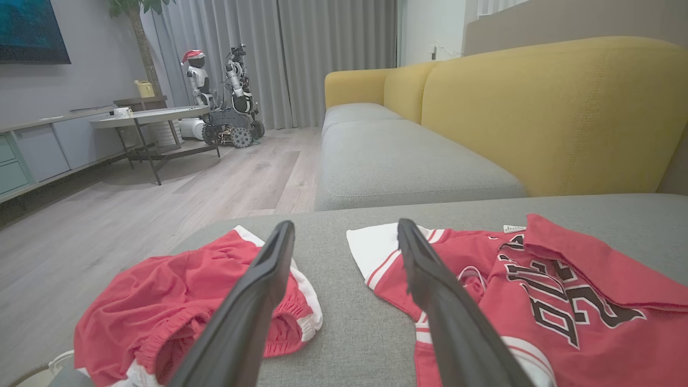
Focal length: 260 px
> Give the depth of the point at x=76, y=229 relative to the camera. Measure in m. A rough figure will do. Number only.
1.27
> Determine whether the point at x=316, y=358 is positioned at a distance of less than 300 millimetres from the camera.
yes
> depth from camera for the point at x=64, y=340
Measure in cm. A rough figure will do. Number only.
69
